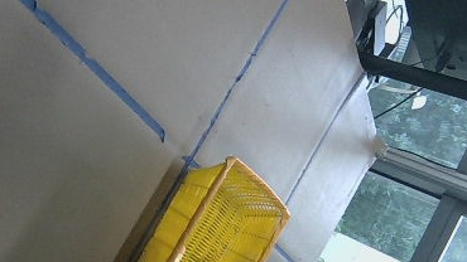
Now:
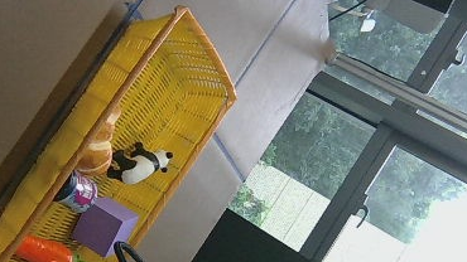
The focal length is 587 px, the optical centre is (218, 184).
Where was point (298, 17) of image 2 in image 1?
[343, 125]
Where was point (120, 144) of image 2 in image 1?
out of view
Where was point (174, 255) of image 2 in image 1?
out of view
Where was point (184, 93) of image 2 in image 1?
[241, 217]
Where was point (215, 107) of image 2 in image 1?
[270, 227]
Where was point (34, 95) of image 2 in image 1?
[109, 248]
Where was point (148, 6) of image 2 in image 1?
[202, 155]
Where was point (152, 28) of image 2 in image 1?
[207, 176]
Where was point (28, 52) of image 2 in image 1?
[102, 216]
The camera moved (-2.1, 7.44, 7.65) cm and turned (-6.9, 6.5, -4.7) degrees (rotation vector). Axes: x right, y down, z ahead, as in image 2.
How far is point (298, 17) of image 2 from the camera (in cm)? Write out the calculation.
Match in image 1: (343, 125)
Lens distortion: small
Corrected for the turn = (343, 125) rotated by (6.9, -6.5, 4.7) degrees = (284, 62)
Parallax in y = 62 − 17 = 45 px
Pixels from centre = 62 − 184 = -122 px
Depth = (focal length × move down − pixels from centre × move ahead) ÷ parallax = (587 × 7.44 − (-122) × 7.65) ÷ 45 = (4367.28 − (-933.3)) ÷ 45 = 5300.58 ÷ 45 = 117.8 cm
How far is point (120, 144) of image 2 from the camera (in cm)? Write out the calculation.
Match in image 1: out of view, so can't triangulate
Depth ≈ 83.3 cm
